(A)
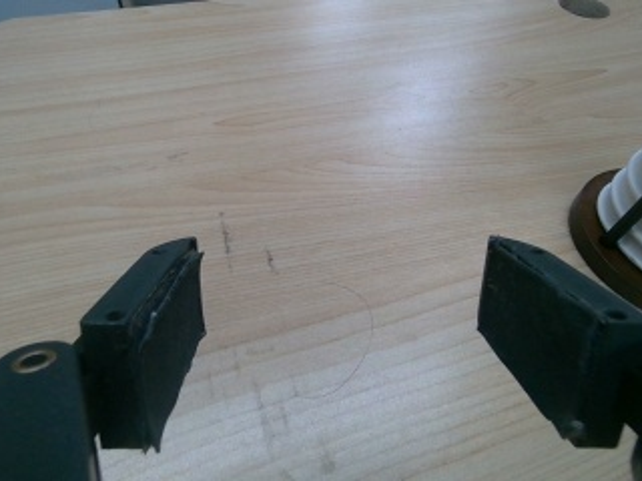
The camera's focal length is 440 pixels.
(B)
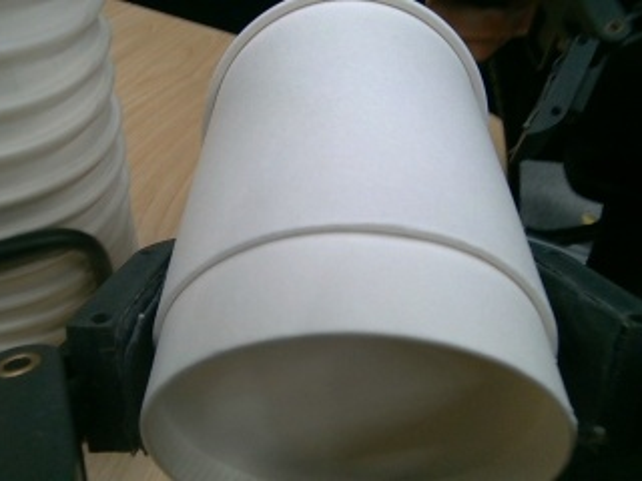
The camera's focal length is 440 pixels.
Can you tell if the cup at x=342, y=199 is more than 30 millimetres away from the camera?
Yes
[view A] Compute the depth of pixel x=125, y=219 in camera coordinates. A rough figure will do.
The range from the camera to pixel x=125, y=219 is 236 millimetres.
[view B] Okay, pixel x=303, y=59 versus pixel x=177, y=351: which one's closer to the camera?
Comparing how far pixel x=303, y=59 and pixel x=177, y=351 are from the camera, the nearer is pixel x=177, y=351.
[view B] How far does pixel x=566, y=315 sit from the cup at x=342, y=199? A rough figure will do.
From the cup at x=342, y=199 to pixel x=566, y=315 it is 47 millimetres.
